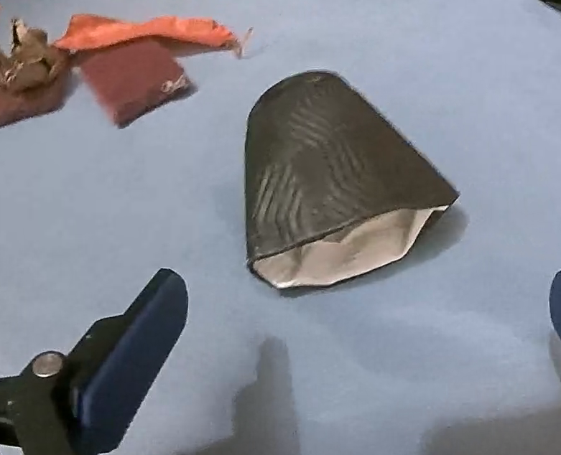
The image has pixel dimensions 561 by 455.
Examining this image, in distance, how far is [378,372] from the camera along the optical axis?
15.2 centimetres

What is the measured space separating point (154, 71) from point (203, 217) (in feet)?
0.386

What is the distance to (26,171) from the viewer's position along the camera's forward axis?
0.761 ft

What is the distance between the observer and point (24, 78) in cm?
24.8

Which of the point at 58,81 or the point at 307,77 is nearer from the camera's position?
the point at 307,77

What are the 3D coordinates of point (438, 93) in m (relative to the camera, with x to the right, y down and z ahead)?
(0.097, -0.082, 0.254)

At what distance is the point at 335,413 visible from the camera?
0.145 metres

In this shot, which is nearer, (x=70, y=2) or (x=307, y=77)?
(x=307, y=77)

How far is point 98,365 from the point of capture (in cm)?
7.9

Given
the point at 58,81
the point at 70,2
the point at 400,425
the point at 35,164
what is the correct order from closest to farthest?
the point at 400,425, the point at 35,164, the point at 58,81, the point at 70,2

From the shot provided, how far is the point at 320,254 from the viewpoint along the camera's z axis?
17.7 cm

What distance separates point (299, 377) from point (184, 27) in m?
0.258

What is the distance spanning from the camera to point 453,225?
190 millimetres

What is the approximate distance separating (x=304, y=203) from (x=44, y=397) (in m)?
0.106

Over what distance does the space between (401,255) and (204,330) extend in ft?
0.278

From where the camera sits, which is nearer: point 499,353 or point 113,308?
point 499,353

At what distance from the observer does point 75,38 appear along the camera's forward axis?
0.305 m

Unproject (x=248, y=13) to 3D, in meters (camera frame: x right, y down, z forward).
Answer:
(-0.031, -0.174, 0.335)

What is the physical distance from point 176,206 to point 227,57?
136 mm

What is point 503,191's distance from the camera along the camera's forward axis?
0.653 ft

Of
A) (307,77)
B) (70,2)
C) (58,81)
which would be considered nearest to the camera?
(307,77)

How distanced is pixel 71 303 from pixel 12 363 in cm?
4.0

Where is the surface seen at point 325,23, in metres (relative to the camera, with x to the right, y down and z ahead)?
(0.032, -0.158, 0.319)
